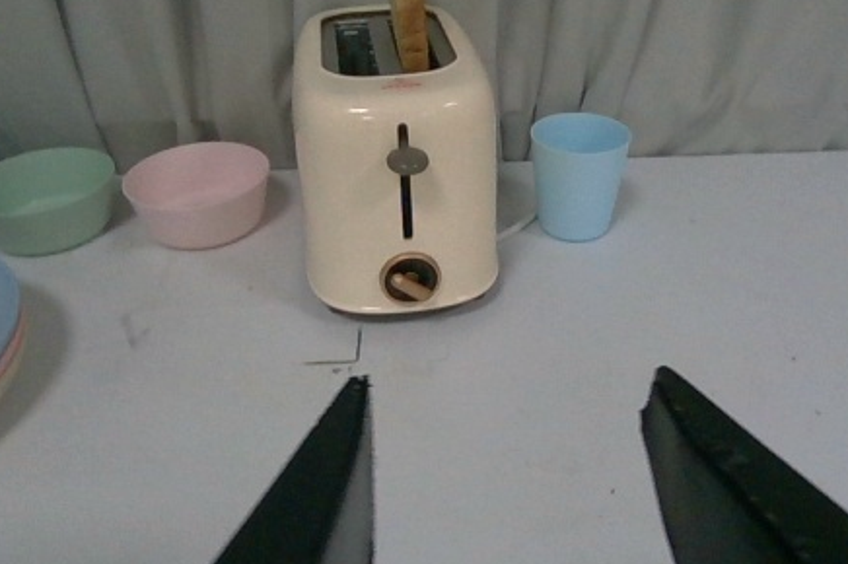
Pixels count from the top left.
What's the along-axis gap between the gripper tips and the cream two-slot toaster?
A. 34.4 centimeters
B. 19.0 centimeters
A
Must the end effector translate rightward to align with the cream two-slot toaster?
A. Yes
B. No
B
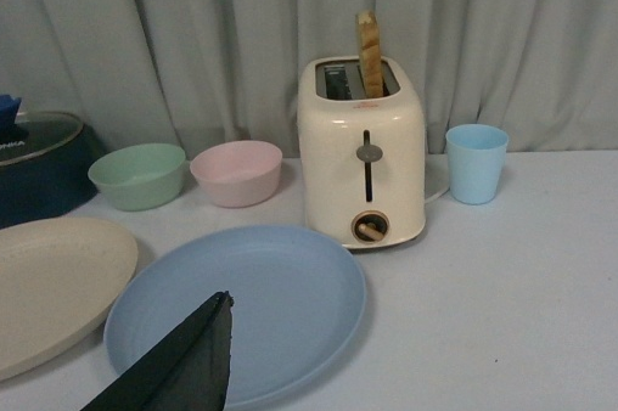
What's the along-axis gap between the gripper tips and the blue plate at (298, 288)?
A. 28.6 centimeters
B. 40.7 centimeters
A
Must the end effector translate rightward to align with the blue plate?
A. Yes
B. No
B
